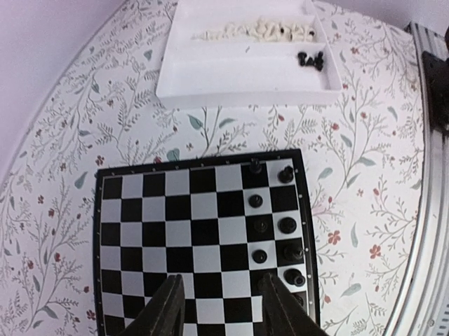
Report the horizontal and vertical correction that brings the gripper in line with the white tray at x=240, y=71.
(A) left 28 mm, then down 66 mm
(B) left 28 mm, then up 66 mm
(C) right 28 mm, then down 66 mm
(D) right 28 mm, then up 66 mm
D

Sideways adjustment for the board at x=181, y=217?
(A) left 50 mm
(B) right 50 mm
A

Side of the black pawn at x=259, y=255 with respect to the end effector: left or right?
(A) left
(B) right
B

How deep is the black pawn at x=259, y=255 relative to the fingertips, in the gripper's pointing direction?
(A) 1012 mm
(B) 121 mm
(C) 245 mm
(D) 498 mm
B

find the forward offset of the board from the fingertips along the approach axis
(A) 162 mm
(B) 36 mm
(C) 77 mm
(D) 17 mm
A

